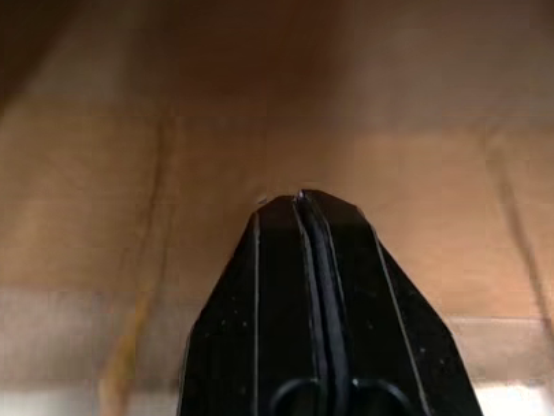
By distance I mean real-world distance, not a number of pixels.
<question>Between point [290, 292] and point [323, 237], how far is it?</question>
<answer>1.2 centimetres</answer>
<question>Checking: how far is point [282, 251] from my camera right now?</question>
<answer>7.2 centimetres</answer>
<question>how far away is point [323, 237] from the camera in this shot</question>
<answer>7.5 centimetres</answer>
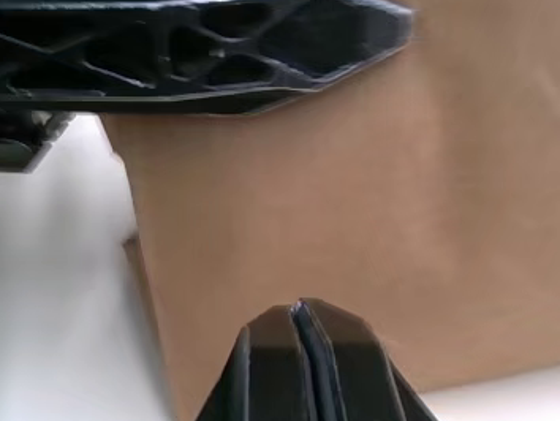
<question>Between point [521, 48] and point [497, 192], how far is it?</question>
<answer>2.8 centimetres</answer>
<question>Checking: how far is point [147, 7] from my camera right now?</question>
<answer>11.0 centimetres</answer>
<question>how far away is point [495, 37] from the camera in this shot</question>
<answer>12.0 centimetres</answer>
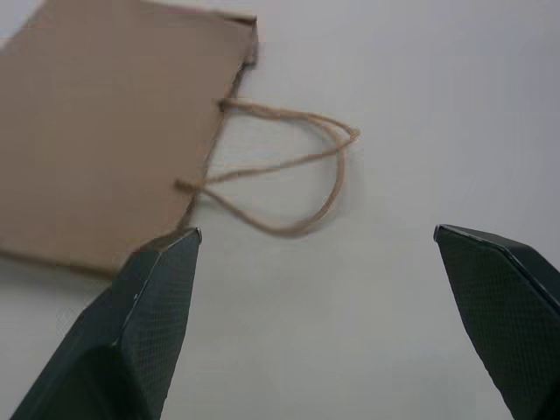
<question>Between point [515, 276] and point [517, 407], how far is it?</question>
<answer>2.6 centimetres</answer>
<question>Checking: how far is point [515, 276] from my camera right now?</question>
<answer>6.7 centimetres</answer>
<question>how far away is point [497, 280] from the camera in this shot</question>
<answer>7.3 centimetres</answer>
